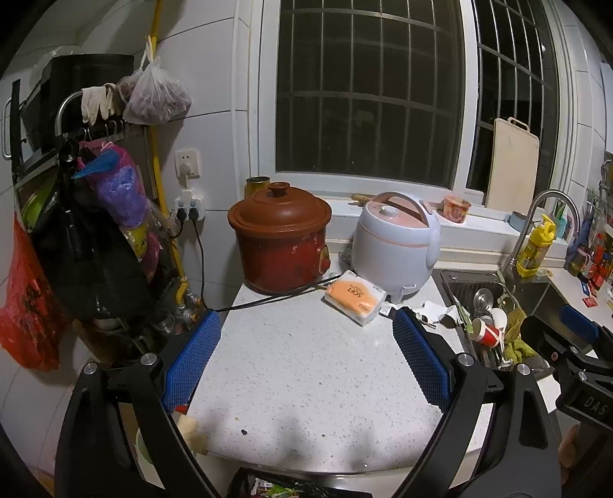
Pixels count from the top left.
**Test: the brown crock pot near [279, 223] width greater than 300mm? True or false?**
False.

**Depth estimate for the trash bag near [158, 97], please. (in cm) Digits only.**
40.6

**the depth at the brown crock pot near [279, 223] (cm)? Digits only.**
45.0

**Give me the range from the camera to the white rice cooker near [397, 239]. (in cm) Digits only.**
44.5

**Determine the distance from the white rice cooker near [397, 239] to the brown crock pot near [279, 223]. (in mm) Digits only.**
233

